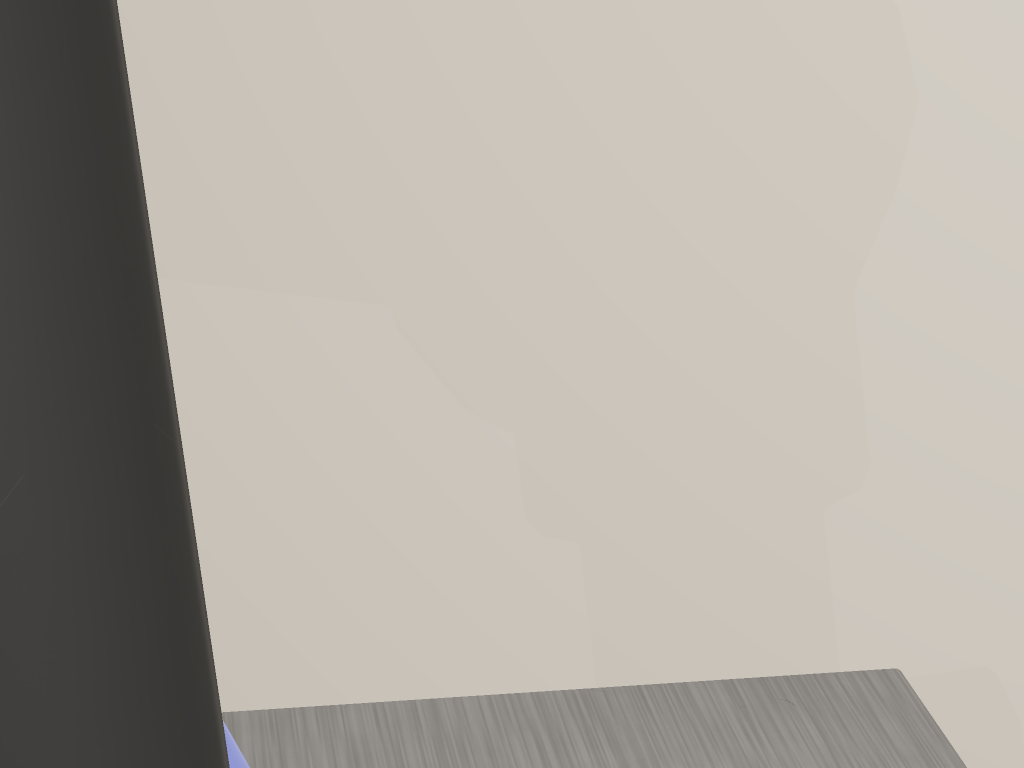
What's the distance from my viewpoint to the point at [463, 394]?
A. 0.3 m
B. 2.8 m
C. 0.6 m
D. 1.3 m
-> B
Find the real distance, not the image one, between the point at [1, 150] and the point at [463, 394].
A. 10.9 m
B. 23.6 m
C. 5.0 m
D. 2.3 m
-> D
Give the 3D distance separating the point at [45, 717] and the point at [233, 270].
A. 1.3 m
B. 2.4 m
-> B
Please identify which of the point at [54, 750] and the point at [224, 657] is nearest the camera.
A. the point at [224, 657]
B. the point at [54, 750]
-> B
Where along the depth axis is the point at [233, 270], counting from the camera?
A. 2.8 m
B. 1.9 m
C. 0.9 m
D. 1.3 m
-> A
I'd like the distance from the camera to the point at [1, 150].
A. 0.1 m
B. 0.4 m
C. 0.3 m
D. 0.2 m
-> B
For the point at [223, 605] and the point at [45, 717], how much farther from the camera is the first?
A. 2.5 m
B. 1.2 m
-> A
